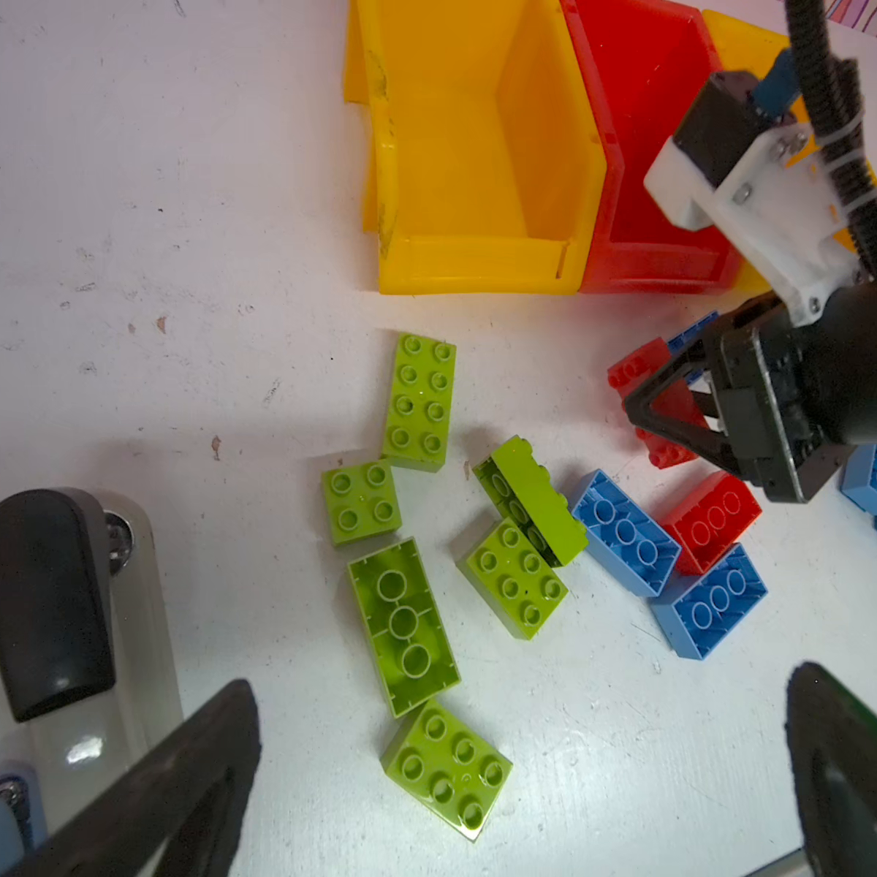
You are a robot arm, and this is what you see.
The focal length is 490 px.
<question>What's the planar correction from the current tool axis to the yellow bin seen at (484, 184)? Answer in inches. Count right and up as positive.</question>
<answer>(-0.1, 3.1)</answer>
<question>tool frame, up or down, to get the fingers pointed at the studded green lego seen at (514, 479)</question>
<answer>down</answer>
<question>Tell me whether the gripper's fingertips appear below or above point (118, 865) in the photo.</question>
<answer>above</answer>
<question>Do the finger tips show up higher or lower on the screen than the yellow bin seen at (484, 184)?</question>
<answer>lower</answer>
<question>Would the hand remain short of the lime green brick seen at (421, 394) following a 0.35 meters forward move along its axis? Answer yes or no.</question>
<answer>no</answer>
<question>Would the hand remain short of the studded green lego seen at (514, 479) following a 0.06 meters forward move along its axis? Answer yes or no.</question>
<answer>yes</answer>
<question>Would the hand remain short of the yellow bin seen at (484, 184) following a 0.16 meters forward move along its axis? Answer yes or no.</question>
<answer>yes</answer>
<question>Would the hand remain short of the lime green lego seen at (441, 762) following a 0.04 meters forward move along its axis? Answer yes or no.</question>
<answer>yes</answer>
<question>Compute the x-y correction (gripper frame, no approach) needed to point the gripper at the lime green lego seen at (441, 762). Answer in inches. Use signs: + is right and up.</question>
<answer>(-0.9, -4.9)</answer>
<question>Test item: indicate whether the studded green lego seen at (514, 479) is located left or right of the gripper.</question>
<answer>right</answer>
